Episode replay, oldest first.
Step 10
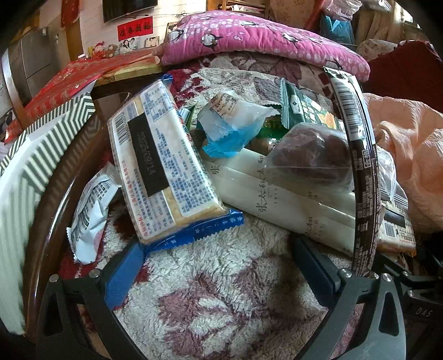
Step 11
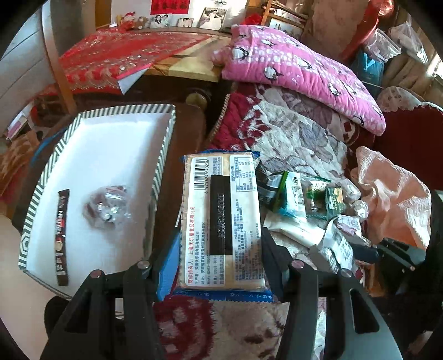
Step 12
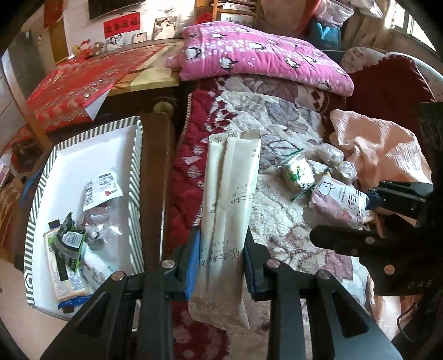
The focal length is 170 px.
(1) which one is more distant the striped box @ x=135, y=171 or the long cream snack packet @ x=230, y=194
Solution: The striped box.
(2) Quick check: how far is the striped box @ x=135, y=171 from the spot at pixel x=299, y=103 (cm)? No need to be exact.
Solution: ~48 cm.
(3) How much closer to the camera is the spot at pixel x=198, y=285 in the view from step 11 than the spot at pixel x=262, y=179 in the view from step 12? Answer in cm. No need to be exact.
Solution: 17 cm.
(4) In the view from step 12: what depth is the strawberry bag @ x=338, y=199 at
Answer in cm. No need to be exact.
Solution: ~11 cm.
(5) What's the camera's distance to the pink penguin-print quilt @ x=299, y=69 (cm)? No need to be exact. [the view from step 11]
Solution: ~34 cm.
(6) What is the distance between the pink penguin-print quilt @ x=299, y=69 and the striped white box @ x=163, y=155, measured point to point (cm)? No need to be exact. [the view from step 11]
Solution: ~41 cm.
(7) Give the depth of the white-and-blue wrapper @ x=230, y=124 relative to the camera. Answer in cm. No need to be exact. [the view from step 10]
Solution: ~10 cm.
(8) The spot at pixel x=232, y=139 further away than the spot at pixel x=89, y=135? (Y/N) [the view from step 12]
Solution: N.
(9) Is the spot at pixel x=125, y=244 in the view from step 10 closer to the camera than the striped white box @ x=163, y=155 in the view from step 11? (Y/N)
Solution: Y.
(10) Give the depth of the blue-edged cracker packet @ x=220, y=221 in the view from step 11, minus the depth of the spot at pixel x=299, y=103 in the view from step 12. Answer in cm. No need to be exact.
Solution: -32 cm.
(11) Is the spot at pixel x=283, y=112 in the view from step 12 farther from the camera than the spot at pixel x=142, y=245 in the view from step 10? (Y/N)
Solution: Y.
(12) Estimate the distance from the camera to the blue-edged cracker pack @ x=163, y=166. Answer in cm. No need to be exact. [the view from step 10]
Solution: ~9 cm.
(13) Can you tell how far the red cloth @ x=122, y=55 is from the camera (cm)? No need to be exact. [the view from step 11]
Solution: ~49 cm.
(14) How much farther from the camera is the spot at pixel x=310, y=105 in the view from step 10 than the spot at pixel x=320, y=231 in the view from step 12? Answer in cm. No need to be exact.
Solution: 2 cm.
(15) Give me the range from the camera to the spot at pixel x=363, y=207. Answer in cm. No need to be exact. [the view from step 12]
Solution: ~10 cm.
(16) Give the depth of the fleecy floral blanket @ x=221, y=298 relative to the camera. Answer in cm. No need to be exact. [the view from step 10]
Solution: ~8 cm.
